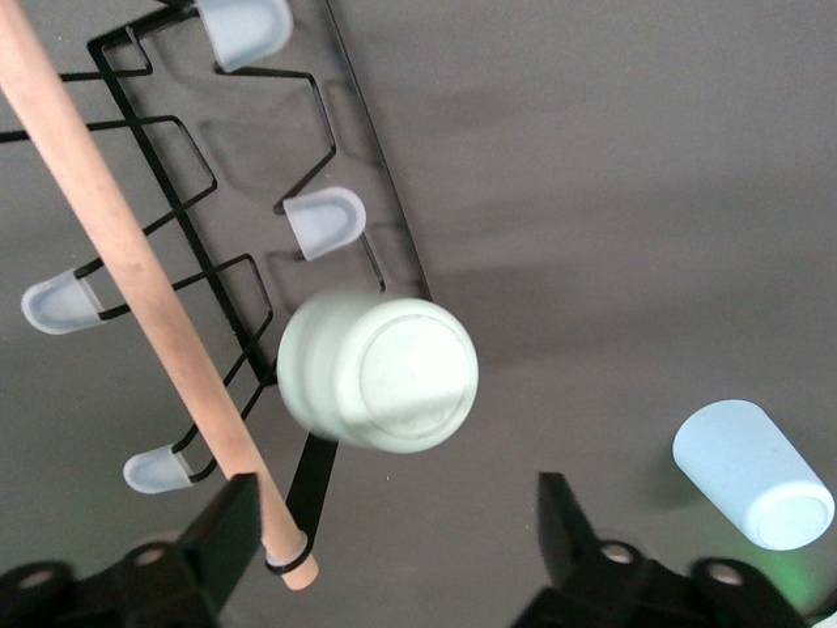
true width of the pale green cup at (379, 372) - 2.4 inches
depth to the light blue cup at (753, 474) - 12.9 inches
range to the rod at (145, 287) - 6.1 inches
